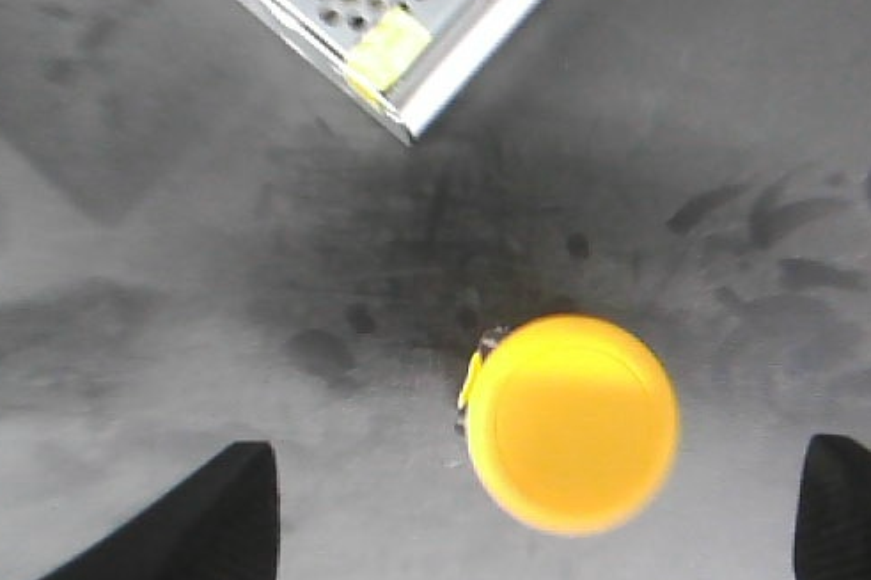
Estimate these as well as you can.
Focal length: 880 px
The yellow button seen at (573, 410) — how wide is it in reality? 3.9 centimetres
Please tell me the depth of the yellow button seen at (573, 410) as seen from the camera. 15.9 centimetres
